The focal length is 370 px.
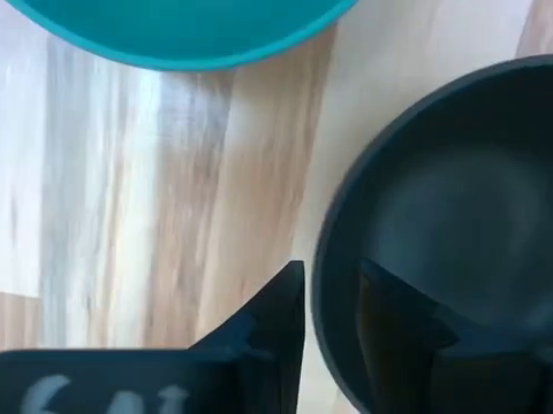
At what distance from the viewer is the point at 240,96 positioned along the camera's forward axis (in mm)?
184

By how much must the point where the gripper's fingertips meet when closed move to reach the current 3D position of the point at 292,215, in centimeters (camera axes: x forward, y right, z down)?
(8.9, -0.6, -1.6)

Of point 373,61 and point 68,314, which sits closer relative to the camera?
point 373,61

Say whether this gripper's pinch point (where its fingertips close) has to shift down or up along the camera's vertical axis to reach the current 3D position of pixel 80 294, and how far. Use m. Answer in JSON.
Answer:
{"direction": "down", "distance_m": 0.028}

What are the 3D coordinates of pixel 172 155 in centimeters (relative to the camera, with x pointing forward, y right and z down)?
(19.1, -5.2, -2.6)

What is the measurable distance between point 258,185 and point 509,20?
0.482 ft

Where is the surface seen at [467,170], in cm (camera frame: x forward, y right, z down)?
(16.7, 8.8, -1.7)

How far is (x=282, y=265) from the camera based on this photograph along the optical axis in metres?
0.20

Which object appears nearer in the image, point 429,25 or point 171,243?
point 429,25

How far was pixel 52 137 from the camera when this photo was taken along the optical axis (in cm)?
18.9

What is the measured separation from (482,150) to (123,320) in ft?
0.67

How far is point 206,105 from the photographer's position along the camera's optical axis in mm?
185

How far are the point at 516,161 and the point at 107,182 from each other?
19.6cm

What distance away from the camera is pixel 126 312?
0.690ft

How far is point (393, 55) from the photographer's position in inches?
7.05

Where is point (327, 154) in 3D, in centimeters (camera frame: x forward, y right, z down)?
(19.0, 2.6, -2.7)

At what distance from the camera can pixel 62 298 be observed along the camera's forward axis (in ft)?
0.68

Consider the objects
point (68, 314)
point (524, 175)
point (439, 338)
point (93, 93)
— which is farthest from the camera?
point (68, 314)

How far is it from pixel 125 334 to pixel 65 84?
13.6cm

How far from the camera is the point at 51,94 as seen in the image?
18.4 centimetres

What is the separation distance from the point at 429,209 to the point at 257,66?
0.11m

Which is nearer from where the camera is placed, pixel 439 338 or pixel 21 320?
pixel 439 338

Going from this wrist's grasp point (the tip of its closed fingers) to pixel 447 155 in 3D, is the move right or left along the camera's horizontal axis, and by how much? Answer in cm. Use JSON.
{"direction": "right", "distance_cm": 6.2}

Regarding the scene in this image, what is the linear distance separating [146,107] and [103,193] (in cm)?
5.0

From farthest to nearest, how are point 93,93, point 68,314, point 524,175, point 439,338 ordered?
point 68,314 > point 93,93 > point 524,175 > point 439,338

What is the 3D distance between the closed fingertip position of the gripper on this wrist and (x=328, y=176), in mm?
92

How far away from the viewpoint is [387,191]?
16.9cm
